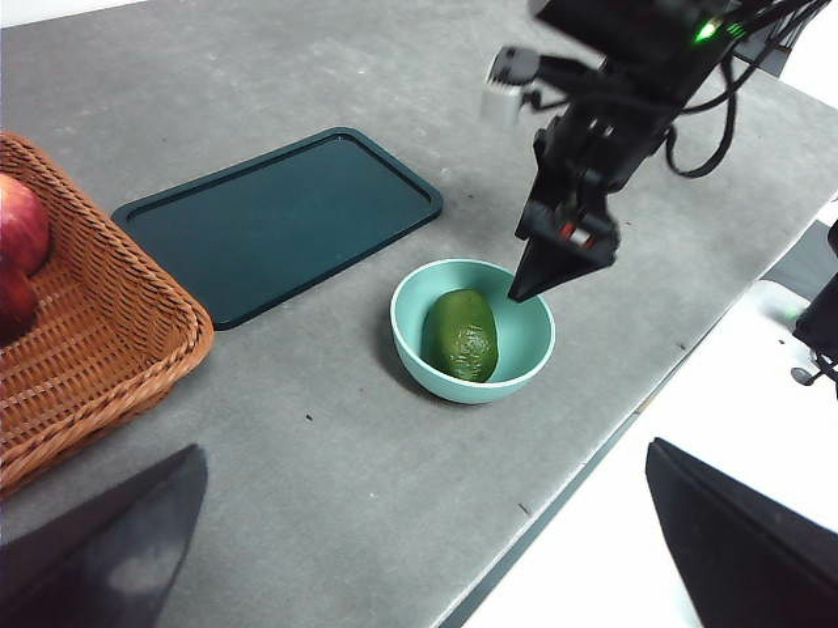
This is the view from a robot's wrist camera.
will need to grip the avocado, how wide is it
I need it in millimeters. About 56 mm.
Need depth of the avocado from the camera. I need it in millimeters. About 433 mm.
